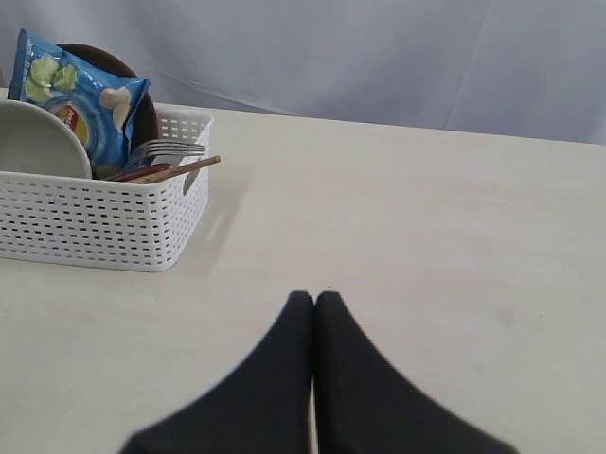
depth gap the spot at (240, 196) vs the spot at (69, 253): 11.5 cm
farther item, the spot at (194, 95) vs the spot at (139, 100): the spot at (194, 95)
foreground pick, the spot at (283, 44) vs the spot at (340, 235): the spot at (340, 235)
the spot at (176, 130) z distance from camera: 47.4 cm
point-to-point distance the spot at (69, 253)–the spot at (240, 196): 18.3 cm
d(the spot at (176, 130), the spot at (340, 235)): 19.7 cm
